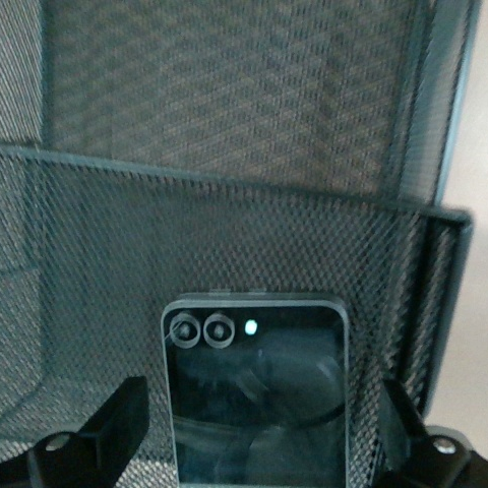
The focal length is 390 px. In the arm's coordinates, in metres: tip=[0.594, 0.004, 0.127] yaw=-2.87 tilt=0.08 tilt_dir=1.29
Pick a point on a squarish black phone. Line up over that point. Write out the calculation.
Squarish black phone: at (256, 391)
Where the gripper would land: (267, 388)
Gap right in the picture: about -0.003 m
Gap up in the picture: about 0.004 m
Picture right, in the arm's axes = (cos(yaw), sin(yaw)) = (cos(-2.87), sin(-2.87)) = (-0.963, -0.268)
Picture up, in the arm's axes = (-sin(yaw), cos(yaw)) = (0.268, -0.963)
Move = gap right * picture right + gap up * picture up = -0.003 * (-0.963, -0.268) + 0.004 * (0.268, -0.963) = (0.004, -0.003) m
Target = tip + move = (0.594, 0.004) + (0.004, -0.003) = (0.598, 0.001) m
Distance to move = sqrt(0.004^2 + (-0.003)^2) = 0.005 m
Already lined up (within 0.02 m)? 0.005 < 0.02, so yes
